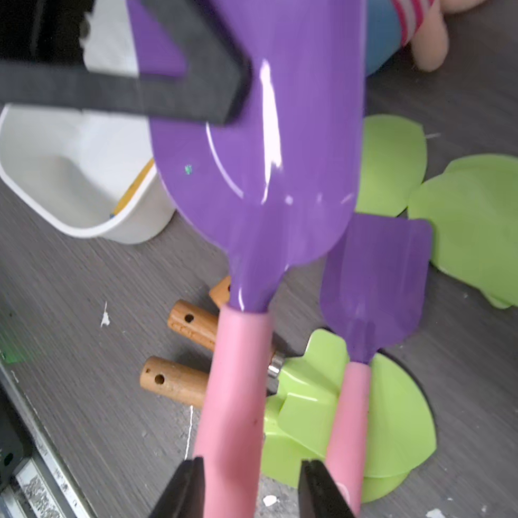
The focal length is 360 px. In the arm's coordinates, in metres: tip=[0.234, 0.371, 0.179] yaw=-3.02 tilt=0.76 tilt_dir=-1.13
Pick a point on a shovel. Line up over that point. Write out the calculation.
Shovel: at (517, 239)
Going straight down, the gripper lands at: (325, 413)
Gap right in the image: about 0.120 m
Gap up in the image: about 0.099 m
Image right, in the arm's axes = (cos(yaw), sin(yaw)) = (cos(-3.02), sin(-3.02)) = (-0.993, -0.121)
Image up, in the arm's axes = (-sin(yaw), cos(yaw)) = (0.121, -0.993)
Move = gap right * image right + gap up * image up = 0.120 * (-0.993, -0.121) + 0.099 * (0.121, -0.993) = (-0.107, -0.113) m
Target = tip + move = (0.234, 0.371) + (-0.107, -0.113) = (0.127, 0.258) m
Distance to move = sqrt((-0.107)^2 + (-0.113)^2) = 0.156 m
Lined up before moving (within 0.02 m)? 0.156 >= 0.02, so no
